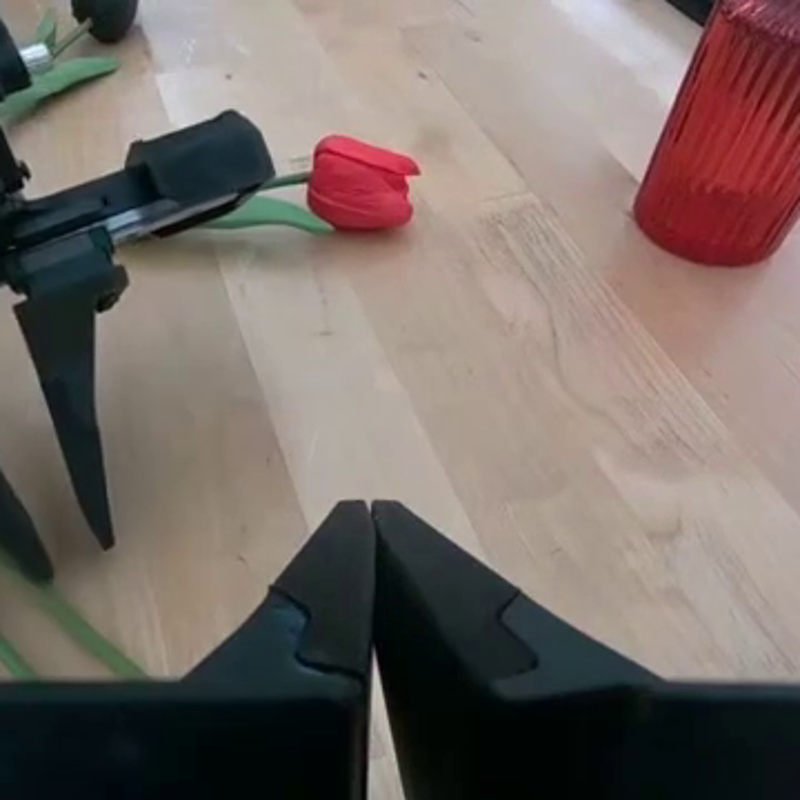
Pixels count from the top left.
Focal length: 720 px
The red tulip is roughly 0.039 meters across.
